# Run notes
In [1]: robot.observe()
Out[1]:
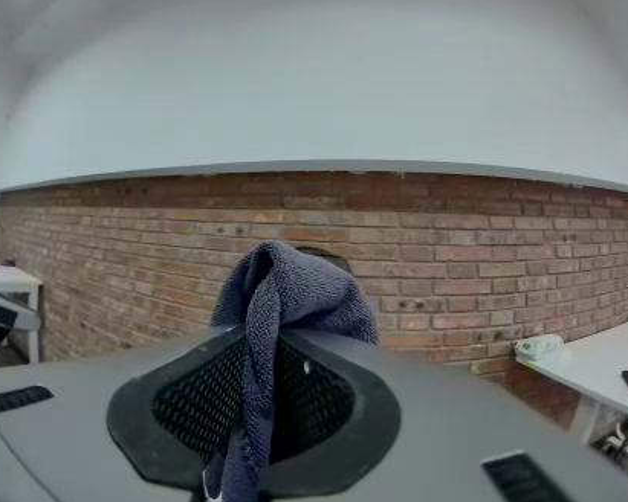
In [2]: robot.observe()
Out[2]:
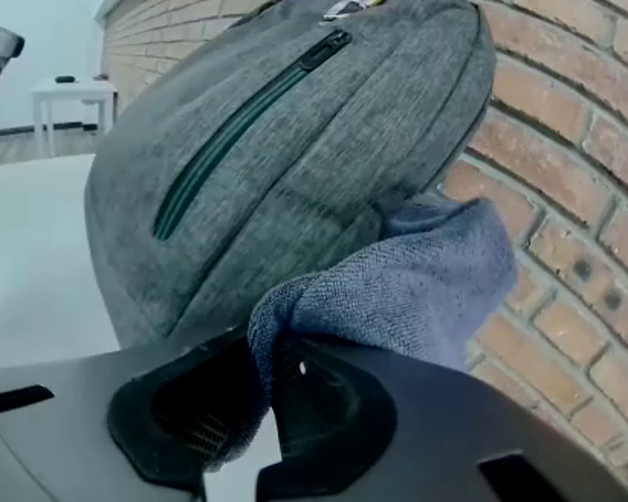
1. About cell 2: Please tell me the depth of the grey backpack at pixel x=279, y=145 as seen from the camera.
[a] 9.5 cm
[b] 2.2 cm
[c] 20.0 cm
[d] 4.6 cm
a
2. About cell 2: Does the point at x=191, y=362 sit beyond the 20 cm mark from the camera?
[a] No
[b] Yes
a
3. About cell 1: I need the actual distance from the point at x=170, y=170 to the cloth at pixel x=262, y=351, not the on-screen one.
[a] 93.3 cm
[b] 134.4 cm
a
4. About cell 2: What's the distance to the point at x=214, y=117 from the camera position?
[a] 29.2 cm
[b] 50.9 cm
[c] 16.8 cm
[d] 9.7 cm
d
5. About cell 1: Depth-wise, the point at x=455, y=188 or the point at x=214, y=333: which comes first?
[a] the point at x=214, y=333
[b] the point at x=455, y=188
a
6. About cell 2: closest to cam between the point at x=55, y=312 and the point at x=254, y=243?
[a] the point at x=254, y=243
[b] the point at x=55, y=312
a
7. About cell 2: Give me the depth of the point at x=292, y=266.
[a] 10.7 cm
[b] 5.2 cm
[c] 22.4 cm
a
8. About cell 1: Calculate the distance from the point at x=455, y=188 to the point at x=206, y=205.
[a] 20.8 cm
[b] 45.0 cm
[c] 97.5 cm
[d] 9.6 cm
c
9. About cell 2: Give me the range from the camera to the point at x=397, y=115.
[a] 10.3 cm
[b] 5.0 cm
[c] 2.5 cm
a
